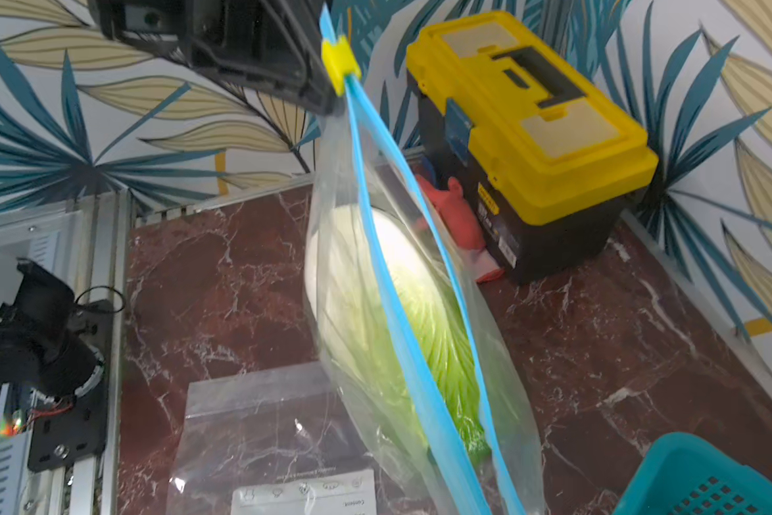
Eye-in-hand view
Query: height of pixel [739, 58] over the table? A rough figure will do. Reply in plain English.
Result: It's 0.23m up.
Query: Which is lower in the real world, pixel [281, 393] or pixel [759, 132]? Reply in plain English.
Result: Pixel [281, 393] is lower.
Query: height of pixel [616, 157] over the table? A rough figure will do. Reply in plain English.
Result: It's 0.18m up.
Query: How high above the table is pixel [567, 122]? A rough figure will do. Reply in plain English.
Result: It's 0.18m up.
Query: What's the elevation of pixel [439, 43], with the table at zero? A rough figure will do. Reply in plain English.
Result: It's 0.18m up.
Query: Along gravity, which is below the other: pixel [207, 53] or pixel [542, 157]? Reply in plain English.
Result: It's pixel [542, 157].
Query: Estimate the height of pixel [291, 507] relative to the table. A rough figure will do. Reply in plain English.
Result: It's 0.00m up.
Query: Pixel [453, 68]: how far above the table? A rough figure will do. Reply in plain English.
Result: It's 0.18m up.
